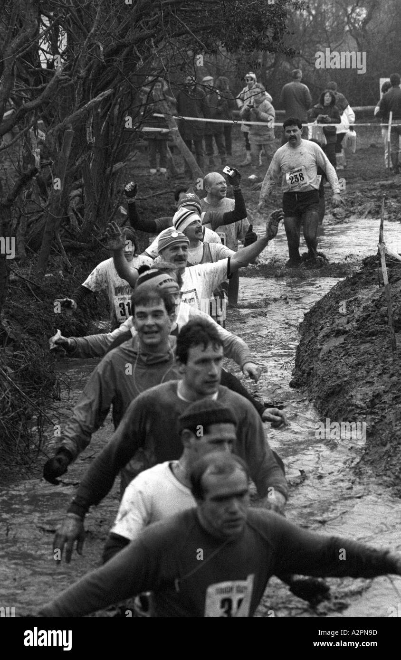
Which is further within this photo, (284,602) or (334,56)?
(334,56)

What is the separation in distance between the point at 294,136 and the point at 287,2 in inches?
71.1

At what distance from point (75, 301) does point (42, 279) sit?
4.09 metres

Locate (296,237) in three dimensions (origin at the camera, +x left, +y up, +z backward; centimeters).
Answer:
(-142, 138, -1548)

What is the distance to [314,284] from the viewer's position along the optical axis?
1502 centimetres

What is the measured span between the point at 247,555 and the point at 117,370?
80.7 inches

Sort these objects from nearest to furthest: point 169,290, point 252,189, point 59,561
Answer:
point 59,561 → point 169,290 → point 252,189

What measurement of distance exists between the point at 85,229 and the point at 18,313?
4.67 meters

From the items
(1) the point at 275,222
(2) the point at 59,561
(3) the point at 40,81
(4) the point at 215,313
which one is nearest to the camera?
(2) the point at 59,561

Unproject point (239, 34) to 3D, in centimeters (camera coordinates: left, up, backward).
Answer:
(-52, 392, -1387)

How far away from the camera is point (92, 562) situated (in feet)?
19.8

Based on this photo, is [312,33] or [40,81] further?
[312,33]

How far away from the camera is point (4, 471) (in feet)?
25.0

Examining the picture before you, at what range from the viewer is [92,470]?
494cm

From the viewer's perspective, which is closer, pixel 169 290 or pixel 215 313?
pixel 169 290

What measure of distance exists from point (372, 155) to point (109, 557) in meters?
24.4

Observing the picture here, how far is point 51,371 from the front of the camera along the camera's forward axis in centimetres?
930

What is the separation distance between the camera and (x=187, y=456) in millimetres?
4242

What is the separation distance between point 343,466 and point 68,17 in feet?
26.9

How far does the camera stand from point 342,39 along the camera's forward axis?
29.4 metres

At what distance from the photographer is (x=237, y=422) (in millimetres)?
4797

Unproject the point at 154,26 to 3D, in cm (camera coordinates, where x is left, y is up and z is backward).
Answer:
(60, 391, -1345)

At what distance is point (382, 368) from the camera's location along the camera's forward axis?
8.84 m
